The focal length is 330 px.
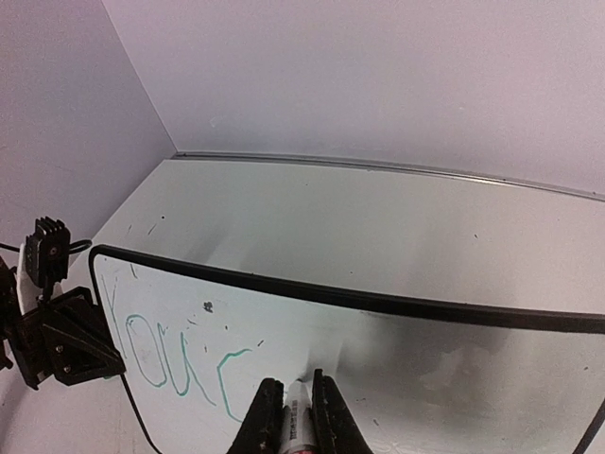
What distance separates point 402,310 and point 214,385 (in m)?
0.116

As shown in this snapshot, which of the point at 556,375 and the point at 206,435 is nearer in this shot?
the point at 556,375

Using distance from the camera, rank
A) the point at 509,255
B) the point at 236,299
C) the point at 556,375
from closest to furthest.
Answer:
1. the point at 556,375
2. the point at 236,299
3. the point at 509,255

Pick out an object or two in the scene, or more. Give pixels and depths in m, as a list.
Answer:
- marker (301,423): 0.071 m

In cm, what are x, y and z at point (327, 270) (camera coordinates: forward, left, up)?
(37.0, -3.7, -4.9)

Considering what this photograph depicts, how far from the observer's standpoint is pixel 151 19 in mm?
474

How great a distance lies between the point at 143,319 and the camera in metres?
0.179

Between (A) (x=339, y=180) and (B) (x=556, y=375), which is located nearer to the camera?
(B) (x=556, y=375)

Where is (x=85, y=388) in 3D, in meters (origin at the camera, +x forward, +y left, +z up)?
(0.330, 0.274, -0.209)

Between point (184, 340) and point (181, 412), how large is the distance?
0.075 metres

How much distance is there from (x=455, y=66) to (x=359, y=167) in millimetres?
209

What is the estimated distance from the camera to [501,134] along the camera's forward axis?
371 mm

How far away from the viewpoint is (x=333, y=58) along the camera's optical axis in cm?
41.1

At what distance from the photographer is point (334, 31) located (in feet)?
1.243

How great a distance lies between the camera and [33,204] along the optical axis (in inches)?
17.94

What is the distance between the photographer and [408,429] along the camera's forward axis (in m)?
0.113

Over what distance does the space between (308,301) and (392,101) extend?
387 millimetres

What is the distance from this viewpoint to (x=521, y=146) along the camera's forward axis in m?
0.364
